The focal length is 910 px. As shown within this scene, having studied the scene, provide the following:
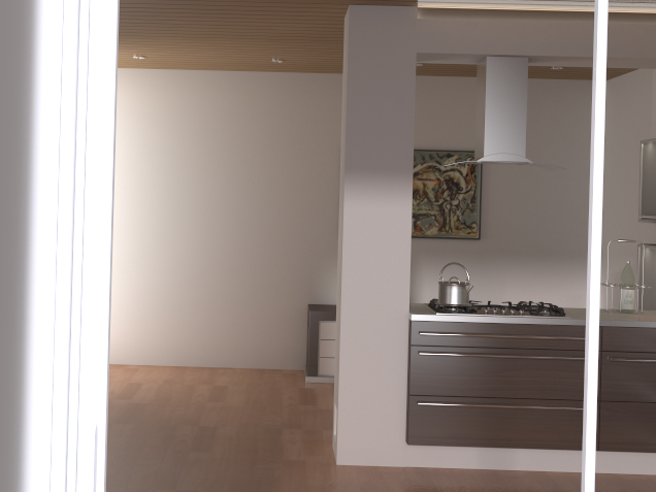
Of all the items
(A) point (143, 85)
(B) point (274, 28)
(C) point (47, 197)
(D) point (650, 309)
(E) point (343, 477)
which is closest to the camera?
(C) point (47, 197)

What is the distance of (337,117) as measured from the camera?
828cm

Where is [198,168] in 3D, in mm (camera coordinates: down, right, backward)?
(-703, -1177, -8239)

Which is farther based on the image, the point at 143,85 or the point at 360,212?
the point at 143,85

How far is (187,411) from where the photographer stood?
6.62m

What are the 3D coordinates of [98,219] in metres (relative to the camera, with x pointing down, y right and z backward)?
(-0.06, -0.49, -1.93)

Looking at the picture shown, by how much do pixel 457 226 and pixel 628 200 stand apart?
1.46 metres

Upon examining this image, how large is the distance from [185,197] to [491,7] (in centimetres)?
379

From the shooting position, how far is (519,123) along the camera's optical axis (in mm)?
5489

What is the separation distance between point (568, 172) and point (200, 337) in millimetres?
3654

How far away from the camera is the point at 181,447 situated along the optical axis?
224 inches

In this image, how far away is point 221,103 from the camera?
324 inches

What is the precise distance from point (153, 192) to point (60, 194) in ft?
21.1

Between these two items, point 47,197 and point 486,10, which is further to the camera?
point 486,10

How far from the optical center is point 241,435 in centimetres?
601

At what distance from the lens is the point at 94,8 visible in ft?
6.25

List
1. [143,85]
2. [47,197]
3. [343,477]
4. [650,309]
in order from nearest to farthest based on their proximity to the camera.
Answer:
[47,197], [343,477], [650,309], [143,85]

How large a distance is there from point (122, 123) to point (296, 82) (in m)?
1.63

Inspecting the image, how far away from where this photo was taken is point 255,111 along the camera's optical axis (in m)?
8.24

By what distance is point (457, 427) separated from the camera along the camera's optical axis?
213 inches

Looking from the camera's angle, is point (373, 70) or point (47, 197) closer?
point (47, 197)

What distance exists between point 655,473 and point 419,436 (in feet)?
4.62

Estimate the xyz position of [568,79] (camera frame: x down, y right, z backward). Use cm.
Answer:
(-150, 217, -837)
